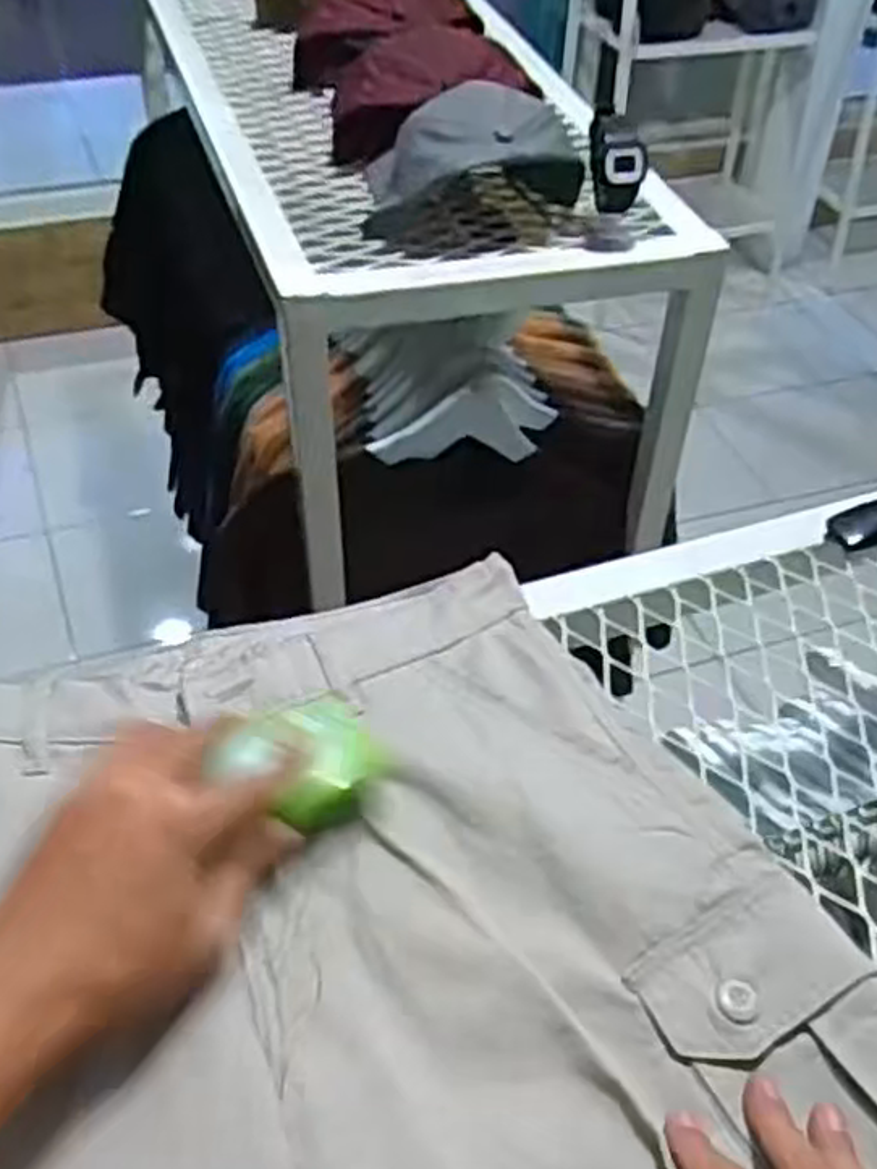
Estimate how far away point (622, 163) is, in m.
0.838
